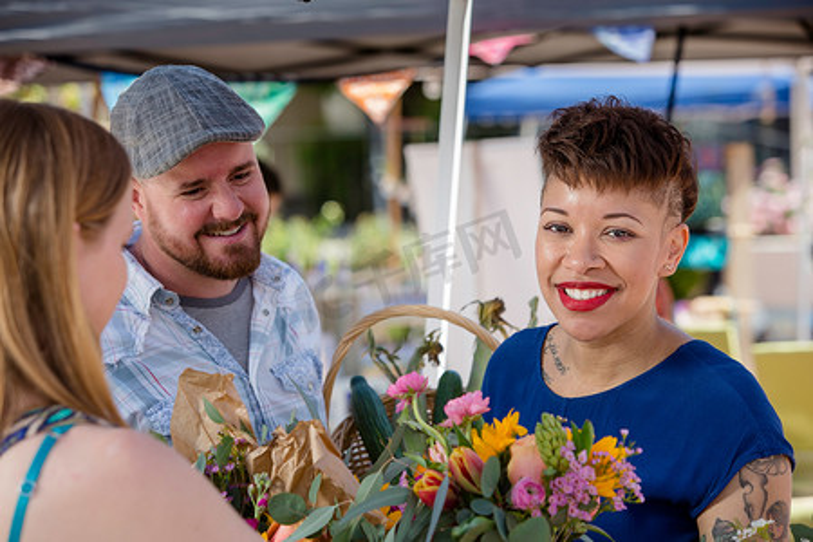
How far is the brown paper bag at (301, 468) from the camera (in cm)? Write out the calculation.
Opposite edges: (279, 428), (329, 505)
True size ≈ 11.9 cm
Apparent size = √((329 - 279)² + (505 - 428)²) = 92 px
Focal length ≈ 910 px
Depth = focal length × true size / apparent size = 910 × 11.9 / 92 = 117.7 cm
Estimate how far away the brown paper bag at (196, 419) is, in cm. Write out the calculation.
Opposite edges: (191, 368), (192, 463)
True size ≈ 13.7 cm
Apparent size = √((192 - 191)² + (463 - 368)²) = 95 px
Depth = focal length × true size / apparent size = 910 × 13.7 / 95 = 131.2 cm
